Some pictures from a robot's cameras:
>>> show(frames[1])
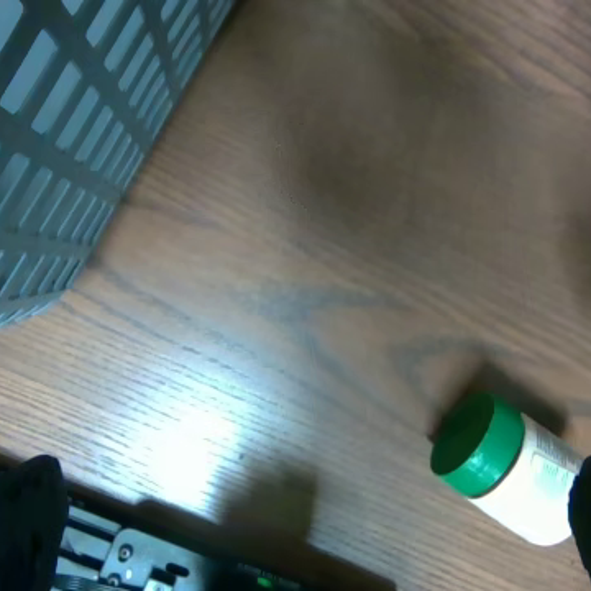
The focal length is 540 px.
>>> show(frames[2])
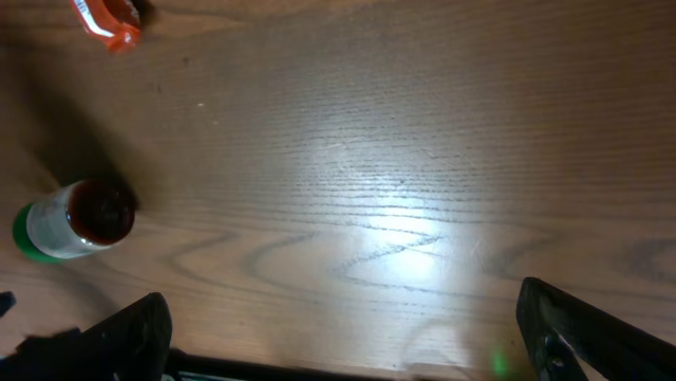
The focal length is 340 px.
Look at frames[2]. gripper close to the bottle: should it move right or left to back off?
right

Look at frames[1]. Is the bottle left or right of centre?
right

